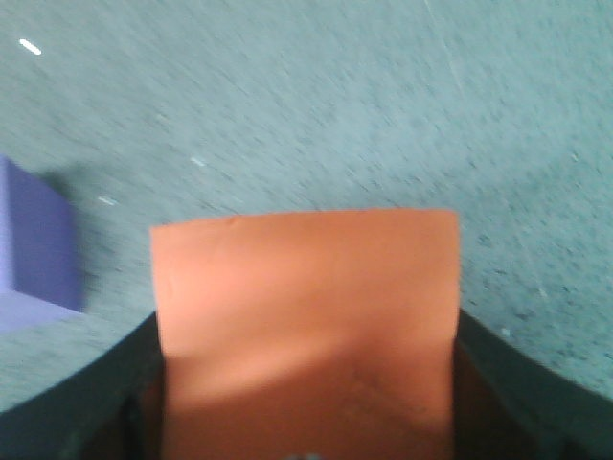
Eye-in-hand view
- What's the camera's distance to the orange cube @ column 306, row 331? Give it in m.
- Somewhere near 0.08 meters.
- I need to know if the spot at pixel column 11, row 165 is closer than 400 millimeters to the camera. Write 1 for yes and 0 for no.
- 1
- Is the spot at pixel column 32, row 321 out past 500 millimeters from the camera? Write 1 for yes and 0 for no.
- 0
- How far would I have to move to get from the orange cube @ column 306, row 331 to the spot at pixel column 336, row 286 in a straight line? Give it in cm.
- Estimated: 1 centimeter.
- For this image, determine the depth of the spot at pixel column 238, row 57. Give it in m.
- 0.29 meters.
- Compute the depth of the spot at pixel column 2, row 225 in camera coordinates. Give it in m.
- Close to 0.18 meters.
